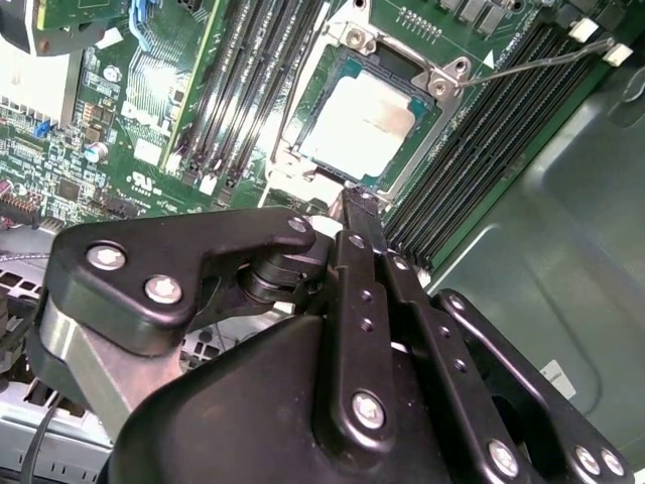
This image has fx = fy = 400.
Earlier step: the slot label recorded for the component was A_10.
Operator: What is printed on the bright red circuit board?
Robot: The circuit board is green, not red; a UL-style mark and other small white markings are printed on it.
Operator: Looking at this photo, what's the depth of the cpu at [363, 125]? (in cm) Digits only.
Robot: 19.6
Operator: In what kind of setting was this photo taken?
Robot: Inside an open computer or server chassis
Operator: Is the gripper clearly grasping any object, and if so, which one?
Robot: No object is clearly seen in its grasp; its fingertips are near the processor socket.
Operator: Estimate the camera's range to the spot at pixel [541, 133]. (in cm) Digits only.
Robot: 20.3
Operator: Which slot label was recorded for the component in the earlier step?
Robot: The slot label recorded for the component was A_10.
